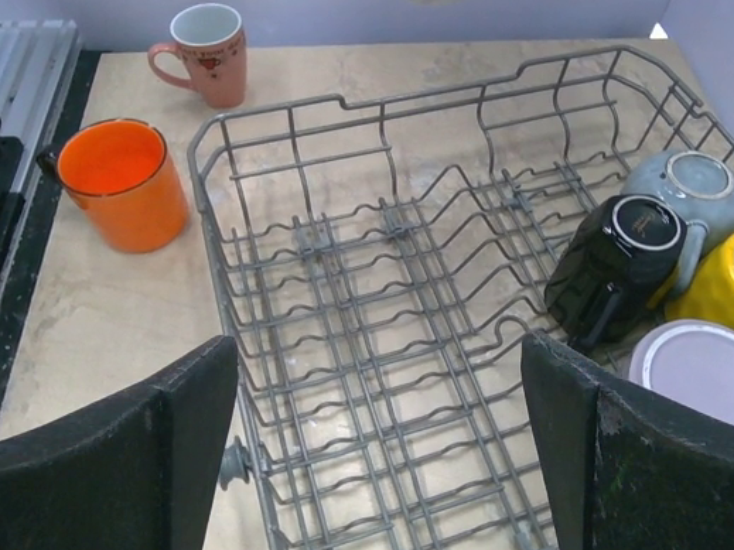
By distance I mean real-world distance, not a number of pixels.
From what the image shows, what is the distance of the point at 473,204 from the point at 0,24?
60.2cm

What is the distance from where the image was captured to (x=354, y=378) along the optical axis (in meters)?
0.442

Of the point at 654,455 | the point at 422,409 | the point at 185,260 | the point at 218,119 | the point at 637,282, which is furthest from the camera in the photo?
the point at 185,260

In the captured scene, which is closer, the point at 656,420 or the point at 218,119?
the point at 656,420

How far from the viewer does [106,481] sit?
3.15 inches

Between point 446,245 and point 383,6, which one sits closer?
point 446,245

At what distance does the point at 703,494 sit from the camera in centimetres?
6.4

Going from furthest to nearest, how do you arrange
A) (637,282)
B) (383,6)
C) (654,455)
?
(383,6) > (637,282) > (654,455)

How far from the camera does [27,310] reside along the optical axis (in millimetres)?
482

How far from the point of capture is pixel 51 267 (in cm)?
50.3

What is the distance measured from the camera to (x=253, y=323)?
457mm

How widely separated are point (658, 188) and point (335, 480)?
1.106 ft

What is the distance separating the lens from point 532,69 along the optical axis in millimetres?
651

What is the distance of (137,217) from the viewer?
0.467m

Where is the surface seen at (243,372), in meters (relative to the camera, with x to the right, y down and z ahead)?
(-0.087, 0.069, 0.396)

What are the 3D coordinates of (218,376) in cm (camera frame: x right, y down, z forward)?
(-3.5, 2.4, 13.2)

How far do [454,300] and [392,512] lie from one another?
183 millimetres

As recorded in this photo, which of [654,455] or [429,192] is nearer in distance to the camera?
[654,455]

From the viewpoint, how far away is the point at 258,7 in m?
0.667

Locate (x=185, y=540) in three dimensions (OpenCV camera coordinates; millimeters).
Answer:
(-36, 53, 110)

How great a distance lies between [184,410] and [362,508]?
31.5cm

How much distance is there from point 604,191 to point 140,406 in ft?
1.772

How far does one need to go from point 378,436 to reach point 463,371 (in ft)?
0.286
